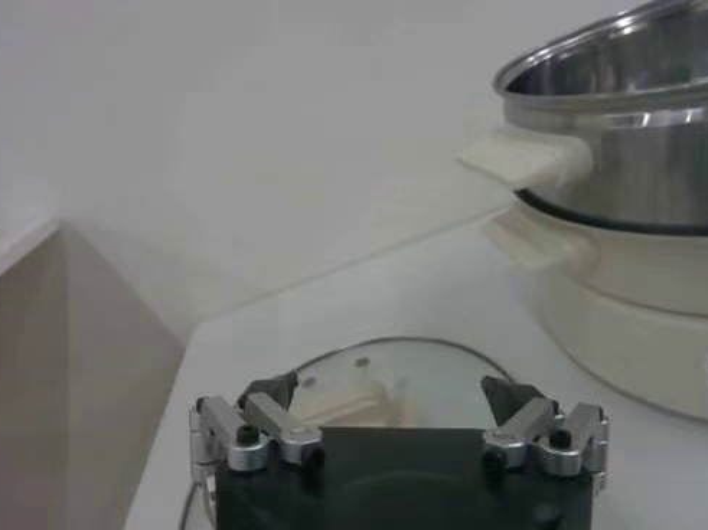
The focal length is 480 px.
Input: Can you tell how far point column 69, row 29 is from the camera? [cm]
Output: It's about 50.8 cm away.
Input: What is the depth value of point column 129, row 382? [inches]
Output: That's 28.0 in.
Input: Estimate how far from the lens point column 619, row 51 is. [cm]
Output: Roughly 37.7 cm.
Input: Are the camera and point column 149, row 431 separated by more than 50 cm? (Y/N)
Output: Y
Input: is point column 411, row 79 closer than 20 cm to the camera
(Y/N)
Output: N
